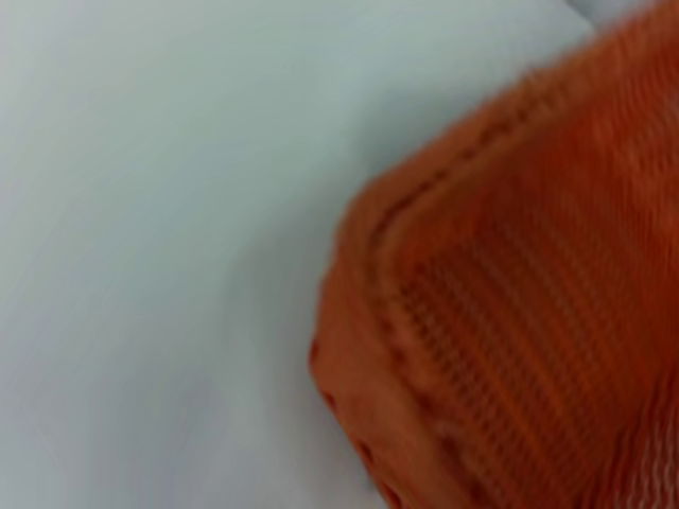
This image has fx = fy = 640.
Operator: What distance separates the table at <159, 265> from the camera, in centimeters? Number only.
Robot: 22.2
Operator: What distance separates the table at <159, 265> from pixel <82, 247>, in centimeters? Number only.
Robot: 2.5
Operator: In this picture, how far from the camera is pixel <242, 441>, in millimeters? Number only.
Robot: 221
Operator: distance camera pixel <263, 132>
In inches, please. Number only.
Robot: 10.3
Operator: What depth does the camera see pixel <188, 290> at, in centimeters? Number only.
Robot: 22.6
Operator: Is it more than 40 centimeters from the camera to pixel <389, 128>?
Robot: no
